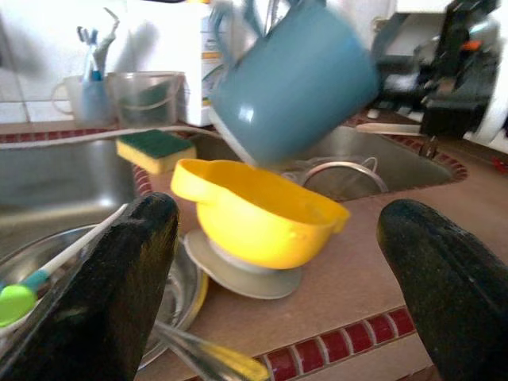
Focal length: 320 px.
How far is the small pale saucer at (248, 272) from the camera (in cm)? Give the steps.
True span ~ 8.8 cm
Endpoints: (185, 249), (295, 290)
Span in the image = sqrt((295 - 185)**2 + (290 - 249)**2) = 117 px
Distance from the camera = focal length * true span / span in the image = 320 * 8.8 / 117 = 24.1 cm
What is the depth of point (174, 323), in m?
0.194
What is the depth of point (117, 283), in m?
0.061
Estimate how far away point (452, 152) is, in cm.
55.1
